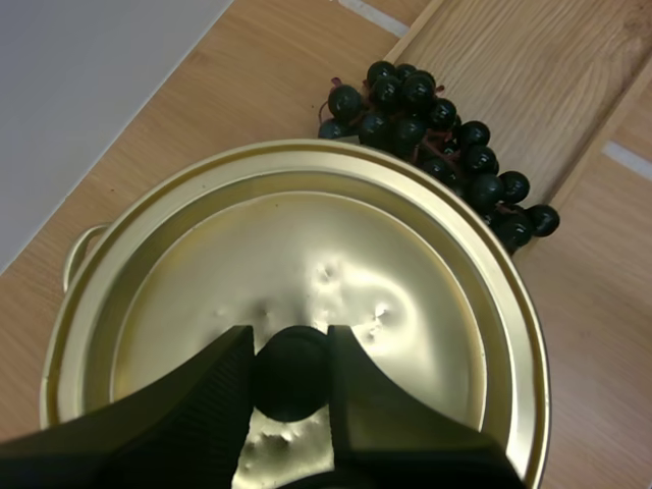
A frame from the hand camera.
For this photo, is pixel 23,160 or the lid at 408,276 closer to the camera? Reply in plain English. Looking at pixel 23,160 and the lid at 408,276, the camera sits closer to the lid at 408,276.
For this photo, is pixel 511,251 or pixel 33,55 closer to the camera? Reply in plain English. Looking at pixel 511,251 and pixel 33,55, the camera sits closer to pixel 511,251.
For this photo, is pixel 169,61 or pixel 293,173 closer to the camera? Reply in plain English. Looking at pixel 169,61 and pixel 293,173, the camera sits closer to pixel 293,173.
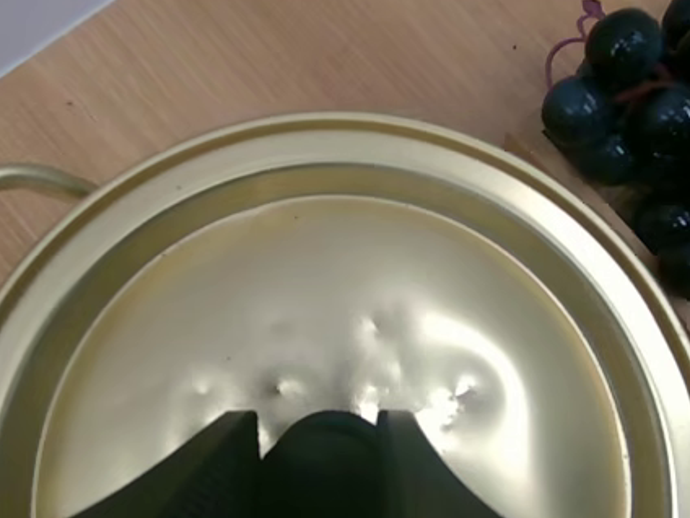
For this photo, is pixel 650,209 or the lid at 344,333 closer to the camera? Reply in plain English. Looking at pixel 650,209 and the lid at 344,333, the camera sits closer to the lid at 344,333.
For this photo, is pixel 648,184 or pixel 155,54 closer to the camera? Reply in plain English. Looking at pixel 648,184 and pixel 155,54, the camera sits closer to pixel 648,184.
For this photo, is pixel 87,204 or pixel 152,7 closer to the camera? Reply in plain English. Looking at pixel 87,204 and pixel 152,7, the camera sits closer to pixel 87,204.
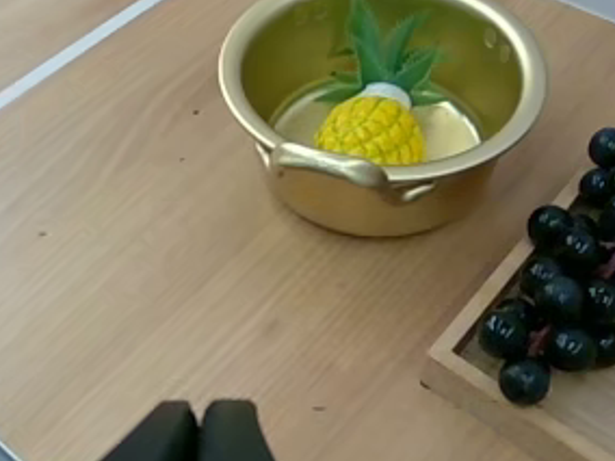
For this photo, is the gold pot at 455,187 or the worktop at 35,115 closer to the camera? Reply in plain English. Looking at the gold pot at 455,187 and the worktop at 35,115, the camera sits closer to the gold pot.
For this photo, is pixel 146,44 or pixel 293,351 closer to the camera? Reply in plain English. Looking at pixel 146,44 and pixel 293,351, the camera sits closer to pixel 293,351.
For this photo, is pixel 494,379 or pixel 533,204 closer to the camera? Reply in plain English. Looking at pixel 494,379 and pixel 533,204, the camera sits closer to pixel 494,379.
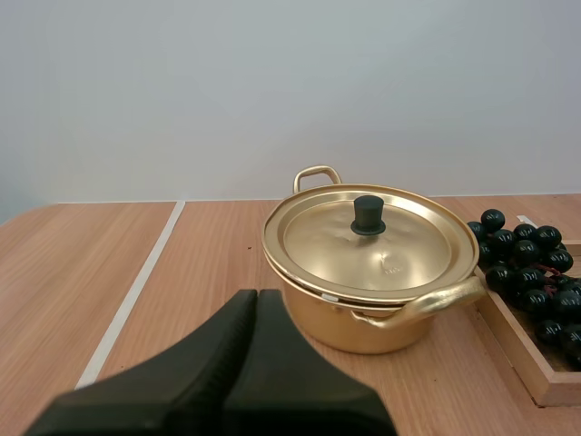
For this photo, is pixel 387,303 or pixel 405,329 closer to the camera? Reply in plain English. Looking at pixel 387,303 and pixel 405,329, the camera sits closer to pixel 387,303.
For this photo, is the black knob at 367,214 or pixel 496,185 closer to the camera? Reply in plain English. Looking at the black knob at 367,214 and pixel 496,185, the camera sits closer to the black knob at 367,214.
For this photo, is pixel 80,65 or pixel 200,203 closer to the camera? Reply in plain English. Looking at pixel 80,65 and pixel 200,203, the camera sits closer to pixel 80,65.
